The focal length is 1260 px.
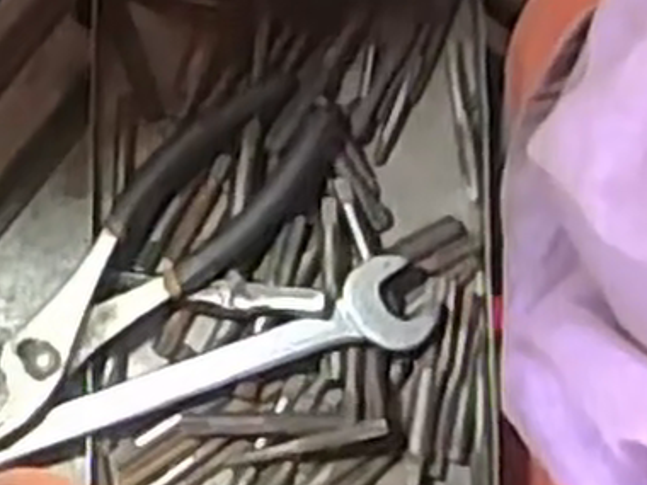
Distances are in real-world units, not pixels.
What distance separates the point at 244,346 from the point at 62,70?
0.469 feet

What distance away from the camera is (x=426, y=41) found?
1.782ft

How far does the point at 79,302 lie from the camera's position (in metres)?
0.48

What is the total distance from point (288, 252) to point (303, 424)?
0.229 feet

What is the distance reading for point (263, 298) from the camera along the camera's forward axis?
494 mm

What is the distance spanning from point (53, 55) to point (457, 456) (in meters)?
0.23

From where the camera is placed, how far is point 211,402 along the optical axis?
0.50 m

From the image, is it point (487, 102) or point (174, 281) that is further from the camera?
point (487, 102)

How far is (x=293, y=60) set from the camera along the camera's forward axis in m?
0.51

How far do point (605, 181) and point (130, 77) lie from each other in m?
0.27

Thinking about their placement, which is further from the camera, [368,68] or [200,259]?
[368,68]

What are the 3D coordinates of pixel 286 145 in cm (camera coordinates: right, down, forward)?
(-1.5, -3.9, 51.0)

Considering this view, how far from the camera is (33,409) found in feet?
1.55

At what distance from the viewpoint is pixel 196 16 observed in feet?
1.73

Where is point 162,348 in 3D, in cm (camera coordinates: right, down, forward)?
(-6.5, 4.3, 51.0)

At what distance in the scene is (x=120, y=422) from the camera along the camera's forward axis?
485mm

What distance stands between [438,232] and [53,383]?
16.7 cm

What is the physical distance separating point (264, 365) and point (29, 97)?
15.3 cm

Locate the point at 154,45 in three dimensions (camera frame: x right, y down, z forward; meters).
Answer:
(-0.070, -0.082, 0.519)

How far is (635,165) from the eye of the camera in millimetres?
284
